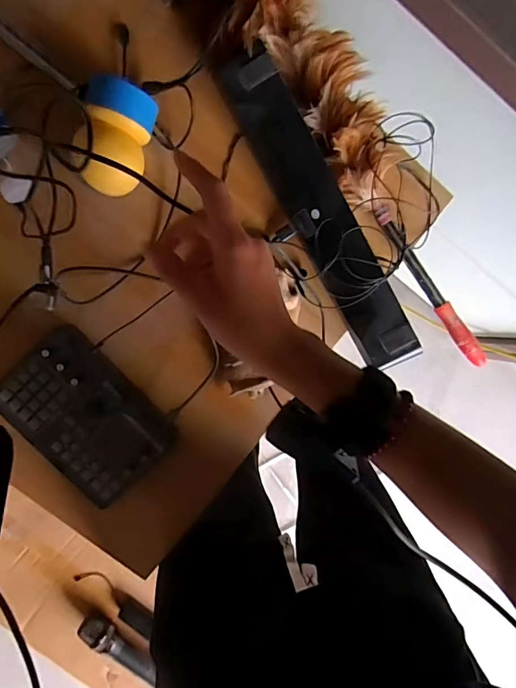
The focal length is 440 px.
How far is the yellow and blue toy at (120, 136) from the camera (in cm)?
43.7
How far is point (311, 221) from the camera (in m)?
0.456
